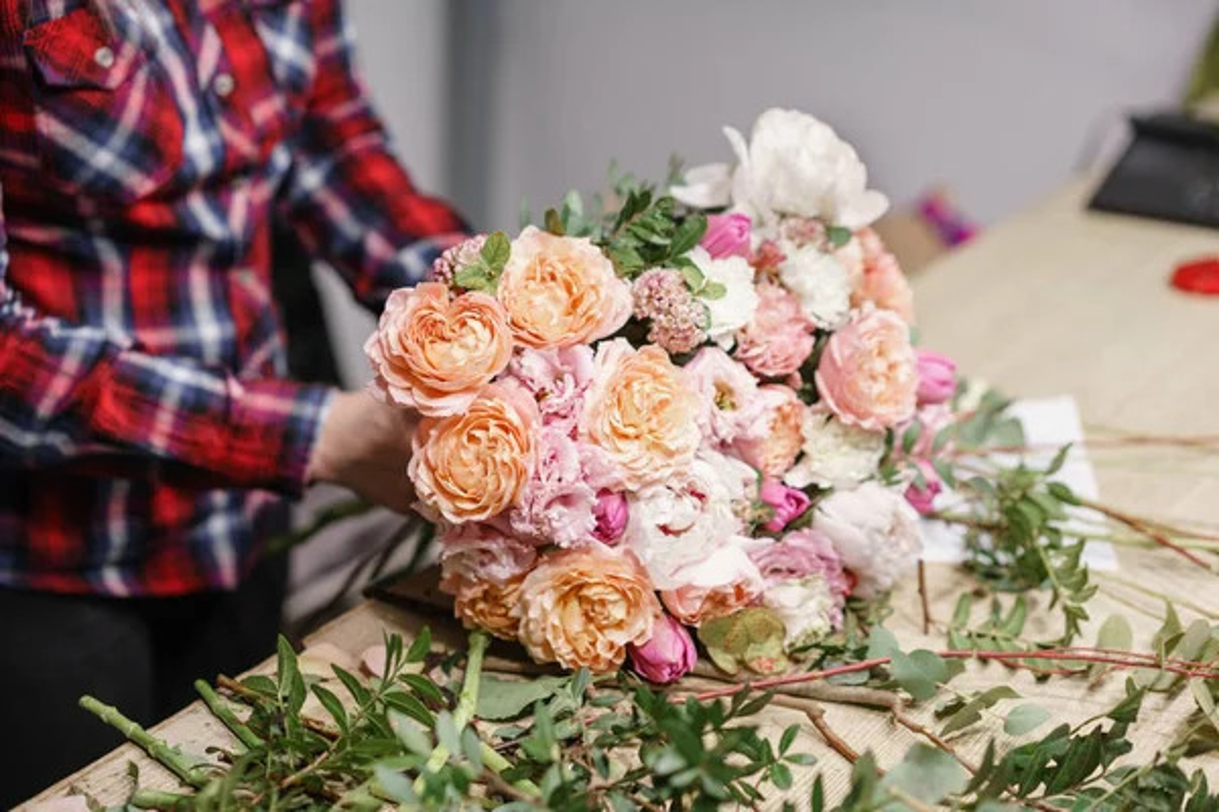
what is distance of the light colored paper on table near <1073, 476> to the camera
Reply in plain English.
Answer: I'd say 1.439 metres.
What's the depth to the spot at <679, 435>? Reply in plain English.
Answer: Close to 1.123 metres.
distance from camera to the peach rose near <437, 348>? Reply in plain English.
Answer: The depth is 1.103 metres.
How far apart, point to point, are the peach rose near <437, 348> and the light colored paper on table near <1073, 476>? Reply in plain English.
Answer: I get 0.557 metres.
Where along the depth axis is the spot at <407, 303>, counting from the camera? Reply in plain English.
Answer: I'd estimate 1.122 metres.
